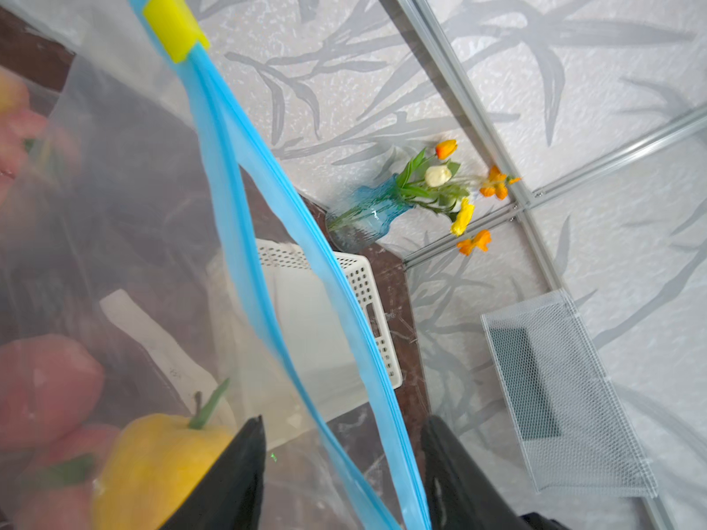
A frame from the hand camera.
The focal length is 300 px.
Q: farther from camera: point x=280, y=28 or point x=496, y=341? Tell me briefly.
A: Point x=496, y=341 is further.
Q: i need the depth for point x=599, y=410
[centimetres] Tell me briefly.
A: 62 cm or so.
Q: I need to know which is nearer the camera, point x=13, y=18 or point x=458, y=284. Tell me briefly.
A: Point x=13, y=18 is closest.
Q: distance from camera to point x=458, y=288, in centimetres? Tell me briefly.
A: Roughly 93 cm from the viewpoint.
Q: Depth of point x=536, y=107 from the viewer, in centimetres? Tell me briefly.
A: Roughly 63 cm from the viewpoint.
Q: Q: distance between point x=13, y=18 and point x=280, y=28, in centimetres? Tell me briefly.
A: Around 34 cm, point to point.
